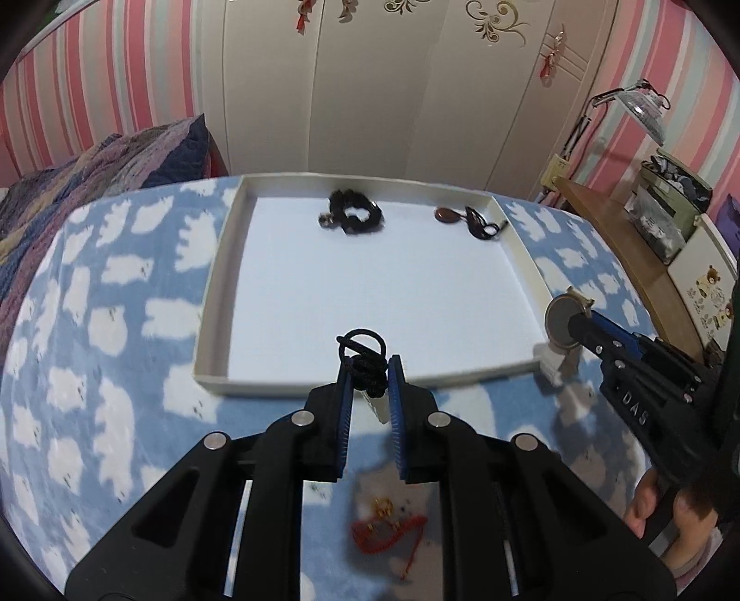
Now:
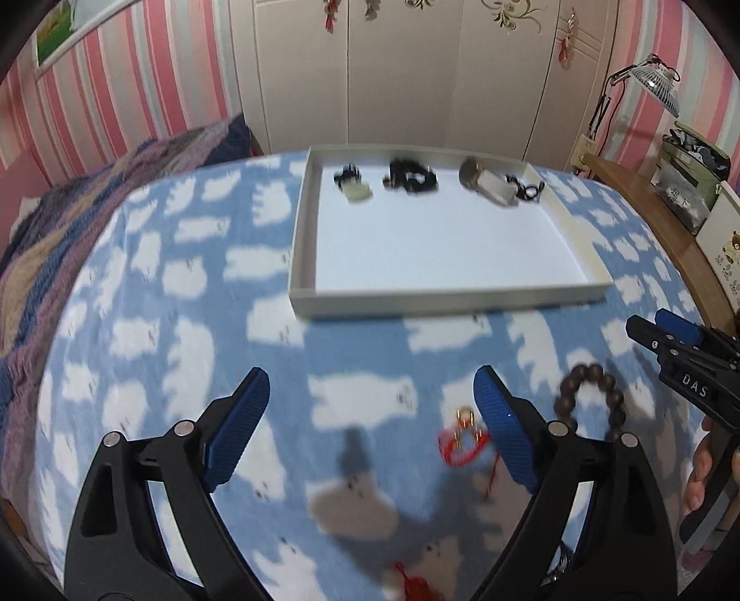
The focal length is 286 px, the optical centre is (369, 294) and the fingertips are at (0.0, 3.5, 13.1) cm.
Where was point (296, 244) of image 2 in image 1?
[207, 310]
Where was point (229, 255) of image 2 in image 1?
[148, 307]
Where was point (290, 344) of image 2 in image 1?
[203, 419]
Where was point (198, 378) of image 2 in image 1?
[121, 445]
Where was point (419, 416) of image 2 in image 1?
[333, 505]
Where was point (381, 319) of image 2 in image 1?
[296, 399]
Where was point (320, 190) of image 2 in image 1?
[249, 228]
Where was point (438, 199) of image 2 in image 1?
[381, 241]
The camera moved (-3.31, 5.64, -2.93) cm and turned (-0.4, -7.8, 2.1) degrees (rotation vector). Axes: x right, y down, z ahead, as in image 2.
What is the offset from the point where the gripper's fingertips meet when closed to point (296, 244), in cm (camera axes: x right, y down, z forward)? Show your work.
In image 1: (207, 310)
Lens distortion: significant, but it mostly cancels in the depth
With the camera's turn undone = (207, 310) rotated by (0.4, 7.8, -2.1) degrees = (256, 312)
Shift in y = 312 - 244 = 68 px
Pixels from centre = 312 - 294 = 18 px
Depth = (focal length * move down - pixels from centre * move ahead) / shift = (286 * 5.64 - 18 * (-2.93)) / 68 = (1613.04 - (-52.74)) / 68 = 1665.78 / 68 = 24.5 cm
Right of the camera: about -6.4 cm
Down from the camera: about -4.5 cm
From the fingertips = (right, down, depth) - fingertips = (-6.4, -4.5, 24.5) - (0.0, 3.5, 13.1) = (-6.4, -8.0, 11.4) cm
Between the fingers? no
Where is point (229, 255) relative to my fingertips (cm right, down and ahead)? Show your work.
In image 1: (148, 307)
Lens distortion: too large to triangulate
Estimated depth: about 26.1 cm
Right of the camera: about -14.1 cm
Down from the camera: about -4.0 cm
From the fingertips = (right, down, depth) - fingertips = (-14.1, -4.0, 26.1) - (0.0, 3.5, 13.1) = (-14.1, -7.5, 13.0) cm
Between the fingers? no
